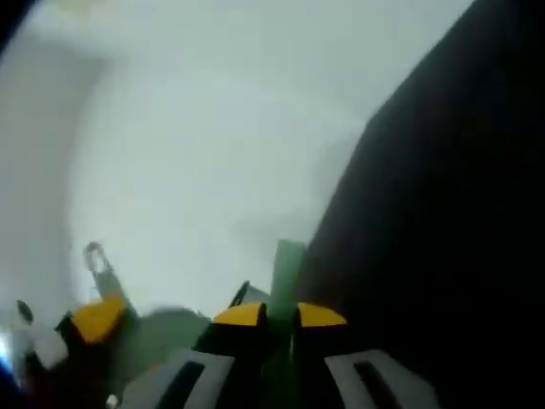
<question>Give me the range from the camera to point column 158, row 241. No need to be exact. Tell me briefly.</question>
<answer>Roughly 80 cm.</answer>
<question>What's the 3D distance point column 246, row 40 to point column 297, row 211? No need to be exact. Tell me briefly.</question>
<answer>Estimated: 57 cm.</answer>
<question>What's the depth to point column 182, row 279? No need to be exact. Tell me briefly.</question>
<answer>Approximately 79 cm.</answer>
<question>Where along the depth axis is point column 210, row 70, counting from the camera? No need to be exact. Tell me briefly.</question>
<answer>Somewhere near 66 cm.</answer>
